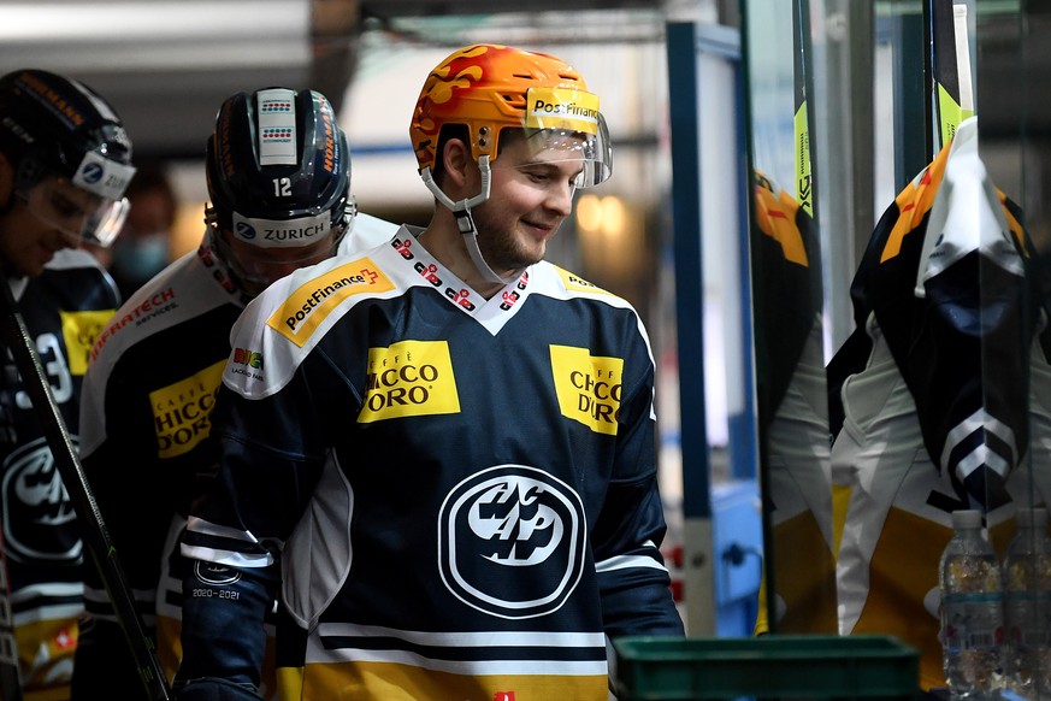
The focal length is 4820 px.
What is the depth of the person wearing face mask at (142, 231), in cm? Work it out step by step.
Endpoints: (163, 164), (122, 300)
True size ≈ 31.0 cm
Apparent size = √((163 − 122)² + (300 − 164)²) = 142 px
Distance = focal length × true size ÷ apparent size = 4820 × 31.0 ÷ 142 = 1052.3 cm
